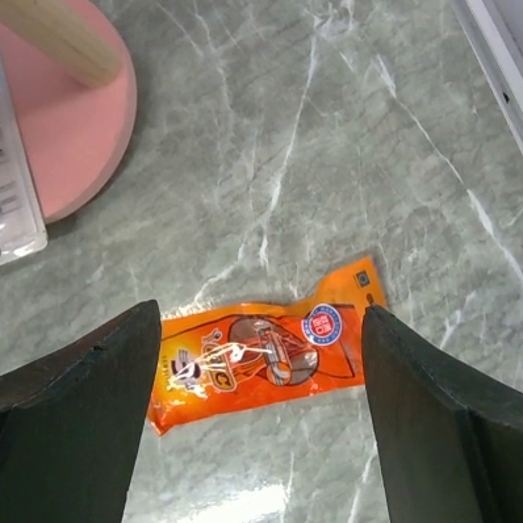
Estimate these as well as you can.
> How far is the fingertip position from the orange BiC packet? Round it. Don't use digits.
eighteen centimetres
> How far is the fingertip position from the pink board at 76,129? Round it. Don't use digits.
twenty-six centimetres
